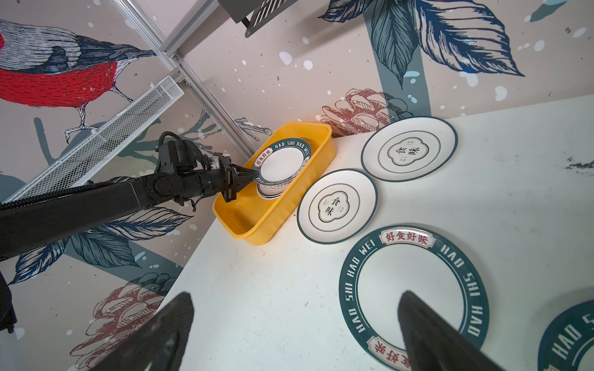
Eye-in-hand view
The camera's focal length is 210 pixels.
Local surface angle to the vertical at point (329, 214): 88°
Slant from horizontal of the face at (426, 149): 2°
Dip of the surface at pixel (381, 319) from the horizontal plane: 7°
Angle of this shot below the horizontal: 37°
